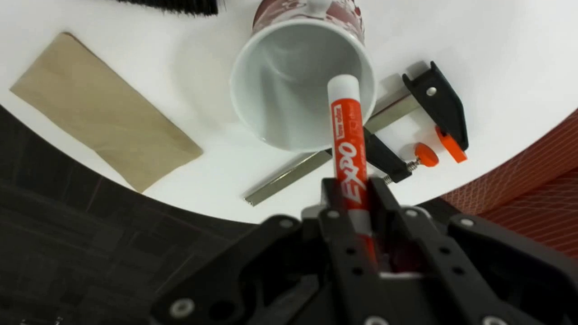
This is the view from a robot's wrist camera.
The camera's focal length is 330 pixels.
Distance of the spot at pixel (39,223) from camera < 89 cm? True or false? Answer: False.
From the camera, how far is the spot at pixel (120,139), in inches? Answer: Around 13.8 in.
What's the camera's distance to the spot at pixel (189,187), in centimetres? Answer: Around 39.5 cm.
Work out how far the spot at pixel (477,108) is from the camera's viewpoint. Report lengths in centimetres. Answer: Around 30.5 cm.
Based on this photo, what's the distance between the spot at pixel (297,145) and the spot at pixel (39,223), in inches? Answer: Around 83.0 in.
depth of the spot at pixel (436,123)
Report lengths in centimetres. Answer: Around 29.8 cm.
